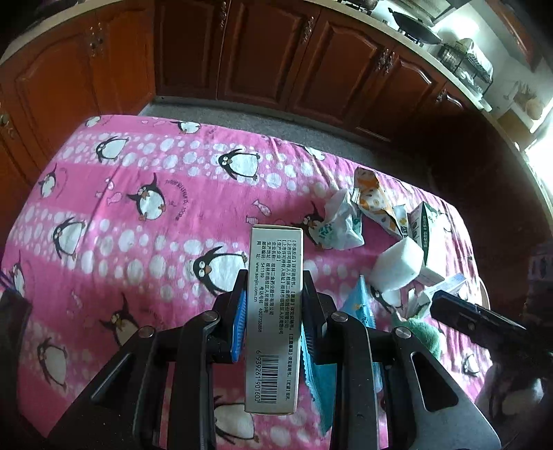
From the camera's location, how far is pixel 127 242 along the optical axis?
0.584ft

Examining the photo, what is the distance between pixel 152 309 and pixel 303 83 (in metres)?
1.161

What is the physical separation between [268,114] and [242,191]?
1.077m

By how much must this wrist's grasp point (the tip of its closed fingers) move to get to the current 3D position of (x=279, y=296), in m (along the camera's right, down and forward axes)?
(0.003, -0.001, -0.031)

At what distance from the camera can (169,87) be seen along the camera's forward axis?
3.003 ft

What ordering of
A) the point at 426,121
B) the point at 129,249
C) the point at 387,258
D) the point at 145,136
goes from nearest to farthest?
the point at 129,249
the point at 387,258
the point at 145,136
the point at 426,121

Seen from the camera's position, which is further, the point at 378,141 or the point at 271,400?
the point at 378,141

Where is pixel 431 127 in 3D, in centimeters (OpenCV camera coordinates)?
(103.0, -65.2, 99.8)

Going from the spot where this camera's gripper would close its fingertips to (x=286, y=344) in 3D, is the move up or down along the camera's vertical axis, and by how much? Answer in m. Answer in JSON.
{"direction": "down", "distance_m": 0.023}

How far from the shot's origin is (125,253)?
173mm

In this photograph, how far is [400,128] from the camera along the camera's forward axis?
108.3 cm

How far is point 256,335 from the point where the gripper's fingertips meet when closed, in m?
0.041

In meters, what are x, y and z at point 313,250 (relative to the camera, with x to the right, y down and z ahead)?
(0.043, 0.025, 0.226)

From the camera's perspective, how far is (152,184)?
212mm

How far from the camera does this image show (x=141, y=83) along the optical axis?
750 millimetres

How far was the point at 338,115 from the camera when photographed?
1090mm

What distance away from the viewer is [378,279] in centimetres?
21.2

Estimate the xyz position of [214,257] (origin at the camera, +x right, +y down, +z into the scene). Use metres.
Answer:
(-0.056, 0.029, 0.197)

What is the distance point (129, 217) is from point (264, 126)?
107.6cm

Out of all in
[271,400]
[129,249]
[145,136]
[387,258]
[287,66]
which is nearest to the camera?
[271,400]

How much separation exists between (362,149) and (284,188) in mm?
1227

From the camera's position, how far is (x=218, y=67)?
2.769ft

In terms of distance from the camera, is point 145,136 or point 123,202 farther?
point 145,136

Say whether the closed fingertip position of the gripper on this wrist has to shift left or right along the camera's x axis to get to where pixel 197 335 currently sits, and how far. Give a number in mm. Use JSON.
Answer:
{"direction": "left", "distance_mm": 27}

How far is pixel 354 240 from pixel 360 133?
4.072 feet

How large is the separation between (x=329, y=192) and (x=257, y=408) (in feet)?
0.813

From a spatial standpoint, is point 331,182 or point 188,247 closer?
point 188,247
